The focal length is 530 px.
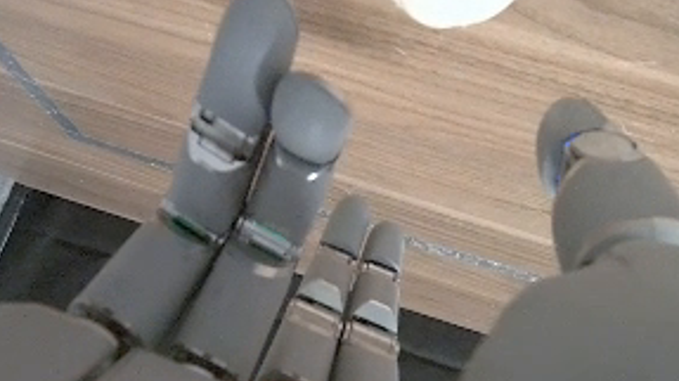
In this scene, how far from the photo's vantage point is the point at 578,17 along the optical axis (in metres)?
0.197

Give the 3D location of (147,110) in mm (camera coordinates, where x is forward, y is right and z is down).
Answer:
(377, -134, -50)

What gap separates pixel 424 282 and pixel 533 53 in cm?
35.8

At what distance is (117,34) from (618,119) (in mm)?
257

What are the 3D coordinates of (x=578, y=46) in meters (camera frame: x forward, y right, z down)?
(0.207, 0.089, -0.048)

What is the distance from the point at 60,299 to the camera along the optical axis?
680 millimetres

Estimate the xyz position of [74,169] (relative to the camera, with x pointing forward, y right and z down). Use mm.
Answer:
(560, -280, -18)

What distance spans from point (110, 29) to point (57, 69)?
0.089 metres

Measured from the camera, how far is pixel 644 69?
0.207 meters

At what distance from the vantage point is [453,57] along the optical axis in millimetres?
234

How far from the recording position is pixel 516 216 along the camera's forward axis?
345 mm

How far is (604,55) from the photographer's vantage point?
207 millimetres

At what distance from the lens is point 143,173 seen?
0.506m

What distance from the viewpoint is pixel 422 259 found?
480 millimetres

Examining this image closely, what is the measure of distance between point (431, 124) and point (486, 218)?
10.7cm

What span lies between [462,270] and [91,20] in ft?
1.115

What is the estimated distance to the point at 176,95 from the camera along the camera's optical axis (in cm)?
34.4
